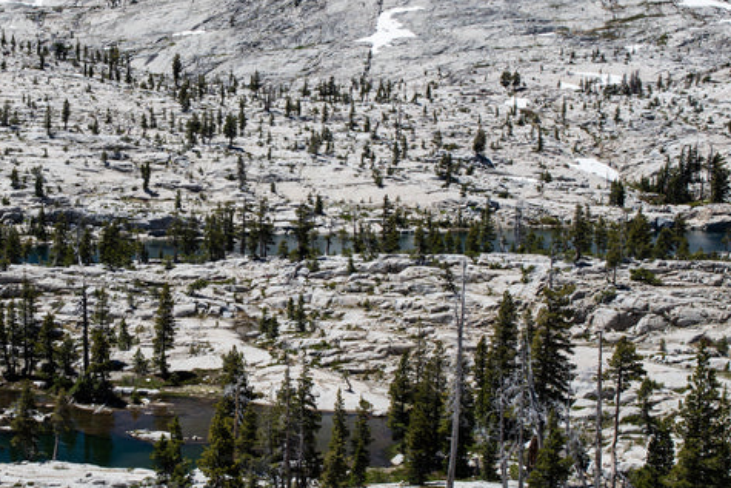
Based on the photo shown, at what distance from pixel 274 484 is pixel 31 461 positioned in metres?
26.7

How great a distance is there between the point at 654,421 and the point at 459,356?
21.2 meters

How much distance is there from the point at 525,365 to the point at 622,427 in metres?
29.1

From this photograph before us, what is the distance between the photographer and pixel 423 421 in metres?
67.8

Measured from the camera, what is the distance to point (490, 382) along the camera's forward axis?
75482 mm

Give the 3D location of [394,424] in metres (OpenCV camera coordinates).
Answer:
(2.31, 17.05, 81.25)

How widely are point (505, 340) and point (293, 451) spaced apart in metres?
17.6

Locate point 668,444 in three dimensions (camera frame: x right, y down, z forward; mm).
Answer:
(19637, 13367, 60654)

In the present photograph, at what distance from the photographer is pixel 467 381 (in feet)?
271

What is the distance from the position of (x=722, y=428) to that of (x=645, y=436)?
1860 centimetres

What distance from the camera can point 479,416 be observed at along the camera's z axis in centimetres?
7349

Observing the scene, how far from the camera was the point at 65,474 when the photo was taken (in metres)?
57.3

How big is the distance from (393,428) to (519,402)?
33514 mm

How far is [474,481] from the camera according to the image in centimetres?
6607

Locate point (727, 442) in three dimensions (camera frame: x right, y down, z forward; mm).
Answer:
(21938, 12387, 57292)

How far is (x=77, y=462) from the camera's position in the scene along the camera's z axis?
71.9 m

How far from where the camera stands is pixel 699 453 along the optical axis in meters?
53.2

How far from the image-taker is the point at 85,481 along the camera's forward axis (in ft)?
177
